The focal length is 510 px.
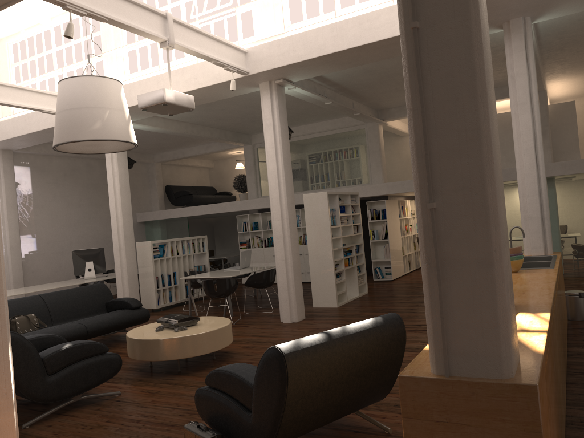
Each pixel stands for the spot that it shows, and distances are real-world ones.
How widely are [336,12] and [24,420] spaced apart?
7853 millimetres

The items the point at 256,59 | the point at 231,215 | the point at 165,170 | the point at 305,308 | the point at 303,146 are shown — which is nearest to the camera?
the point at 256,59

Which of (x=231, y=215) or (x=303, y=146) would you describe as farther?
(x=231, y=215)

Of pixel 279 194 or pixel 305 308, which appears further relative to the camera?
pixel 305 308

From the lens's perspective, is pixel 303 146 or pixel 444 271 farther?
pixel 303 146

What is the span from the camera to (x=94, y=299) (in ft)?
34.2

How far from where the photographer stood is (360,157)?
54.1 feet

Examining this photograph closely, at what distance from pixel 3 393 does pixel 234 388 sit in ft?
8.23

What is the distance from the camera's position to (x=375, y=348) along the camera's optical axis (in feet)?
14.2

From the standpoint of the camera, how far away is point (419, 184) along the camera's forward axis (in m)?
2.68

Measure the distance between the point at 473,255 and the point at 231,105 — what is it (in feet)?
38.6

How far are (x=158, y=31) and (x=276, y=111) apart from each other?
128 inches

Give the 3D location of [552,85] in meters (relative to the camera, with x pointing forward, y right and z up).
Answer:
(14.58, 7.50, 3.86)

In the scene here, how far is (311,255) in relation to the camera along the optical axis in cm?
1200

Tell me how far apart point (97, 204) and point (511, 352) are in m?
17.8

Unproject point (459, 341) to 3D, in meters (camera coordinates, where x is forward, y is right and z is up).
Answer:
(2.61, 0.86, -0.63)

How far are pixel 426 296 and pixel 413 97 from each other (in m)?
1.07

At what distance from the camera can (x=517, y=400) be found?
8.03 ft

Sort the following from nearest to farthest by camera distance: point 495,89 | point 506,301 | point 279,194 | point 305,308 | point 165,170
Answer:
1. point 506,301
2. point 279,194
3. point 305,308
4. point 495,89
5. point 165,170

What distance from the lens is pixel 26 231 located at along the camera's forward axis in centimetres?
1588

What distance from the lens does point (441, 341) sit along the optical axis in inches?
105

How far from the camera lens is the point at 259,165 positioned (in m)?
18.4

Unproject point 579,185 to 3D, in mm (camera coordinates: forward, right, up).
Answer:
(12940, 7347, 868)
